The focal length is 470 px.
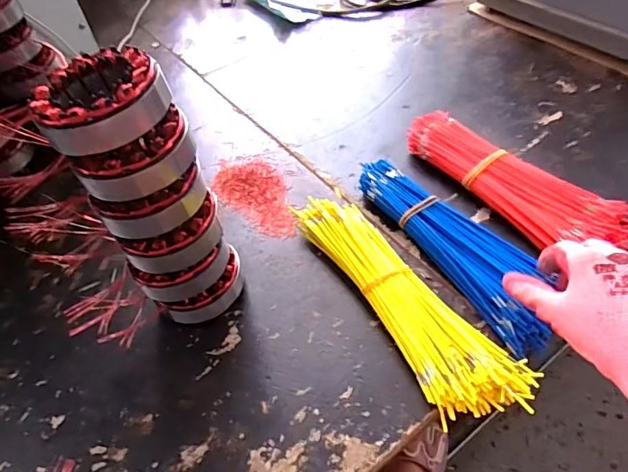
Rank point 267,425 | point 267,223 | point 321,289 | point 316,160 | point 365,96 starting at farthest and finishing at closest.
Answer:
point 365,96 > point 316,160 > point 267,223 > point 321,289 > point 267,425

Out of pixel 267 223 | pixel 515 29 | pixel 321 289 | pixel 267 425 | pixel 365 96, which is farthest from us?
pixel 515 29

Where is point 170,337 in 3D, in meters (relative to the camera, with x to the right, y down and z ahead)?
(-0.136, 0.096, 0.441)

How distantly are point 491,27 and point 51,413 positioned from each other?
797 millimetres

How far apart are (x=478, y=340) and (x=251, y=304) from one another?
0.21 metres

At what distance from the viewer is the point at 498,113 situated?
60.8 centimetres

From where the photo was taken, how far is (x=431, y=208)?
0.48 m

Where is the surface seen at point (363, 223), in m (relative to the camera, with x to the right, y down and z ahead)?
(0.051, -0.012, 0.481)

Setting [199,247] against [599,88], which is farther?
[599,88]

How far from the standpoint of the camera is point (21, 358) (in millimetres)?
449

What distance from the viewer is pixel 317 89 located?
0.68m

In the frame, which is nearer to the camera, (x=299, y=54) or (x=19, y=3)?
(x=19, y=3)

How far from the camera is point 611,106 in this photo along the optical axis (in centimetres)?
60.0

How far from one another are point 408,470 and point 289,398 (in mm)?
335

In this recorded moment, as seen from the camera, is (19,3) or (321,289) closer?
(321,289)

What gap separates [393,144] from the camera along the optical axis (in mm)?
593

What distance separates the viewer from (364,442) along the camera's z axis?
36.4cm

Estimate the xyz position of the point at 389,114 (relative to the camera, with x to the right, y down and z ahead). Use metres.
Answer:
(0.102, -0.165, 0.633)

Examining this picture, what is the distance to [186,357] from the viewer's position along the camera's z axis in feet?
1.41

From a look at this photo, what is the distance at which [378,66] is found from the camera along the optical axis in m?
0.71

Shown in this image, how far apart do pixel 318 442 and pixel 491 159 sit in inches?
13.49

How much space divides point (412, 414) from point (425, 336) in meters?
0.06

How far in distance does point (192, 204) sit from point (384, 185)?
0.23 meters
